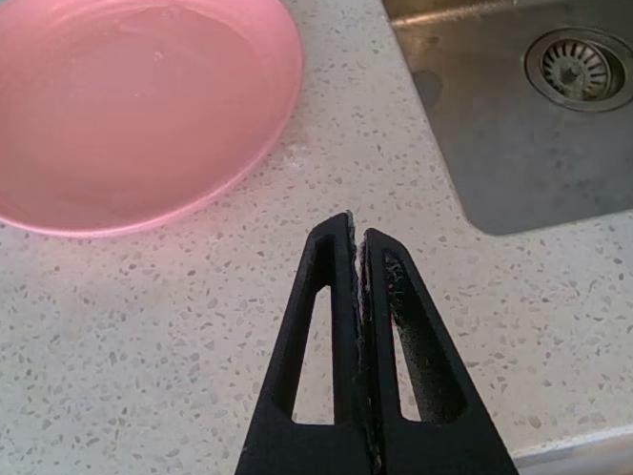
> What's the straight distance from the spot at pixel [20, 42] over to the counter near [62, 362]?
About 21.2 centimeters
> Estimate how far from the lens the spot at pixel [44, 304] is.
About 29.0 centimeters
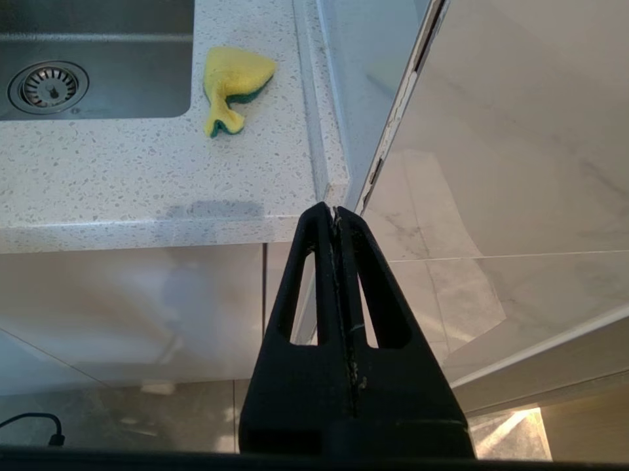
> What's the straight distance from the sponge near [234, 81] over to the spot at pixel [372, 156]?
About 16.9 centimeters
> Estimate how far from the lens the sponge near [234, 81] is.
About 33.8 centimeters
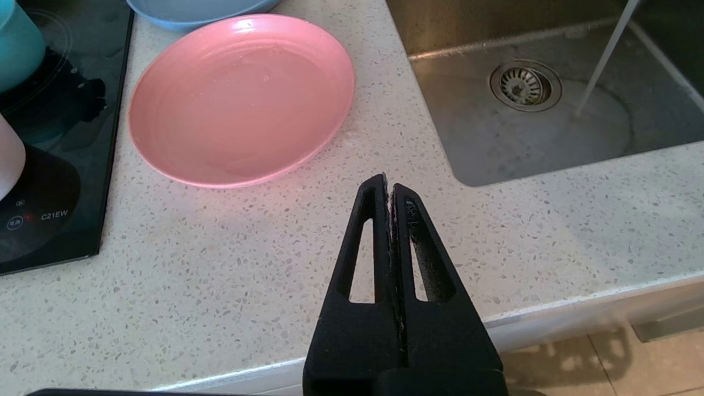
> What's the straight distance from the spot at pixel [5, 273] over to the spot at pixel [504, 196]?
About 39.1 centimeters
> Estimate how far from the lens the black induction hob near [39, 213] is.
About 31.3 centimeters
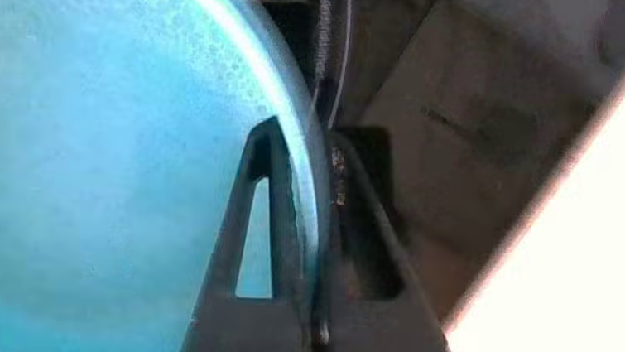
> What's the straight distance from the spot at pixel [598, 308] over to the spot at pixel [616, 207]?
About 2.9 centimeters
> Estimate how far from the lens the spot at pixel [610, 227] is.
About 15.9 centimeters
